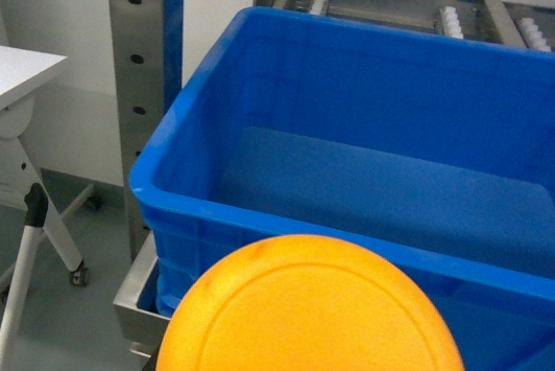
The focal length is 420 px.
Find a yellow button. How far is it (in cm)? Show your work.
Position in the image: (310, 352)
Edges: (162, 342), (455, 342)
Size in pixels = 455 - 162 = 293 px
True size ~ 5.0 cm
Distance = focal length * true size / size in pixels = 420 * 5.0 / 293 = 7.2 cm
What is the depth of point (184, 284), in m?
0.335
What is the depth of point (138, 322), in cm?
37.7
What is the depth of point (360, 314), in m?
0.070
